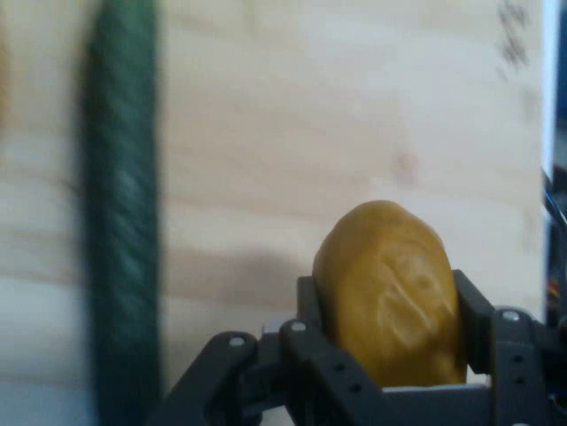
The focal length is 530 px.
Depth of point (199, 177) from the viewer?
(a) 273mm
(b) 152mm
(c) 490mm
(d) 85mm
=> (a)
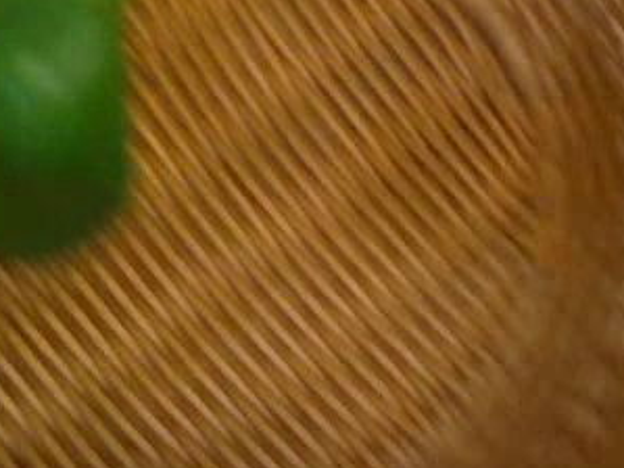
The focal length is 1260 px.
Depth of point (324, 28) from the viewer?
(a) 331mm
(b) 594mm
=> (a)
